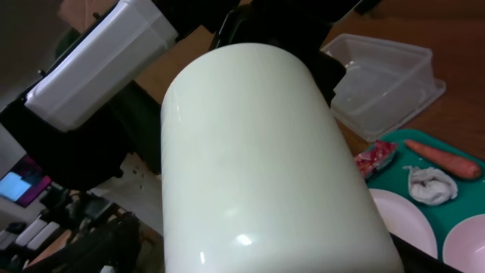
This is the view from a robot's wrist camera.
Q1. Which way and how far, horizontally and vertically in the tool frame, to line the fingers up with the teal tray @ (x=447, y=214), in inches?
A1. It's 11.9 in to the right and 7.2 in down in the gripper's frame.

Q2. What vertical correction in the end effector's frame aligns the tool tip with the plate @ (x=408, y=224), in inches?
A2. The up/down offset of the plate @ (x=408, y=224) from the tool axis, in gripper coordinates, is 8.2 in down.

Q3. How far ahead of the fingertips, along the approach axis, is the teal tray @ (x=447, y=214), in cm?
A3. That'd be 20.8 cm.

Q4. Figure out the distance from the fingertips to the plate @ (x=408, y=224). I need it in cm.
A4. About 39.5 cm straight-line.

